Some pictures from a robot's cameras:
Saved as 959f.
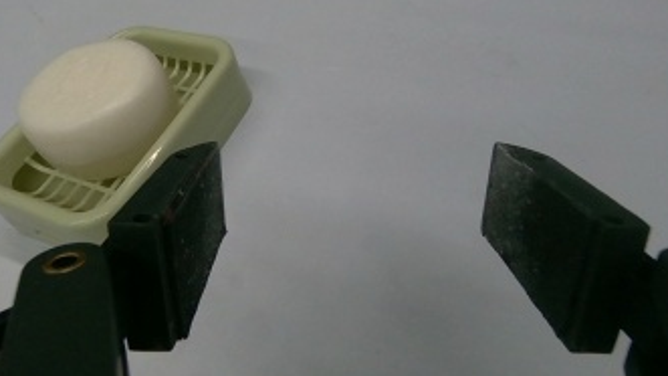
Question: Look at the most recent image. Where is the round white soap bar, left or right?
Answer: Left.

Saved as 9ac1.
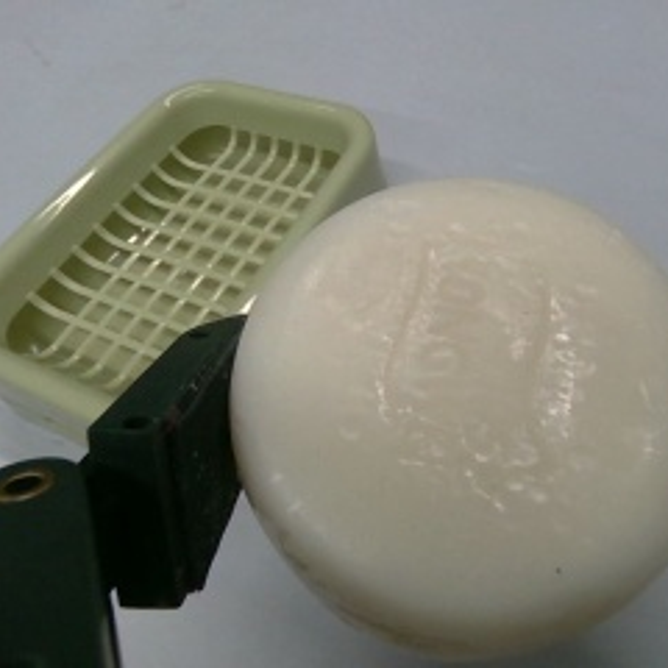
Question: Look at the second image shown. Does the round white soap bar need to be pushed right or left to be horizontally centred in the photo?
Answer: Left.

